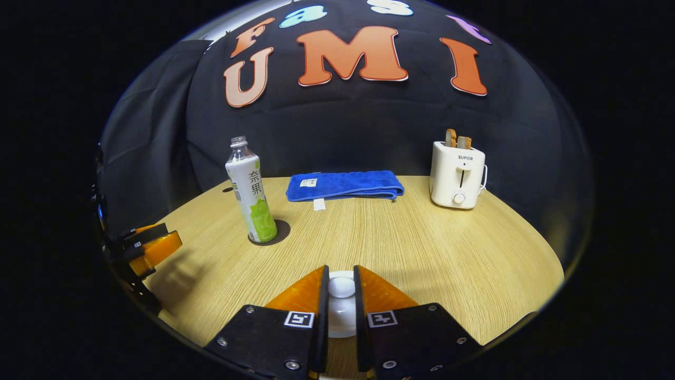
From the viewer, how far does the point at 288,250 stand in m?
0.274

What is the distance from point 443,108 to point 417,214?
1.466 feet

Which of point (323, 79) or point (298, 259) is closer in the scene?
point (298, 259)

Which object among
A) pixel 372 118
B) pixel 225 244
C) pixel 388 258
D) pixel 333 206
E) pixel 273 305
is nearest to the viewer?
pixel 273 305

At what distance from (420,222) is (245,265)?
356mm

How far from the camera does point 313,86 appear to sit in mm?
478

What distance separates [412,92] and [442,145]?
0.249 m

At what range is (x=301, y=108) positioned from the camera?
0.532m

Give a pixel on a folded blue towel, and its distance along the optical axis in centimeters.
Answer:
[345, 186], 50.6 centimeters

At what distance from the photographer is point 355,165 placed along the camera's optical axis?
2.060 ft

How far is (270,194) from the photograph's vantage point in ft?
1.801

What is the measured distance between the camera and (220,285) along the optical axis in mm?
176

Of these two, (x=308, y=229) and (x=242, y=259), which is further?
(x=308, y=229)

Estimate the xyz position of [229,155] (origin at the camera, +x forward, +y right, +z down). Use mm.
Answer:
(683, -534, -217)

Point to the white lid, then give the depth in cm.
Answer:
[341,316], 8.8 cm

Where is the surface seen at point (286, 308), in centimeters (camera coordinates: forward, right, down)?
(7.7, -3.2, 7.9)

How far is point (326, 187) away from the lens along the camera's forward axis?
1.683ft

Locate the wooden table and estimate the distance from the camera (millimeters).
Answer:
(448, 253), 226 millimeters

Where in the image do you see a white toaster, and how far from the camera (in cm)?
(457, 174), 32.6 cm

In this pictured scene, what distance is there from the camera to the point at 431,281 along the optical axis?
7.07 inches

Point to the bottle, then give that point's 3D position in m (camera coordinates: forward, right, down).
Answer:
(250, 192), at (0.253, -0.146, -0.003)

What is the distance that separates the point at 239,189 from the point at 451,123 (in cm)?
68.4
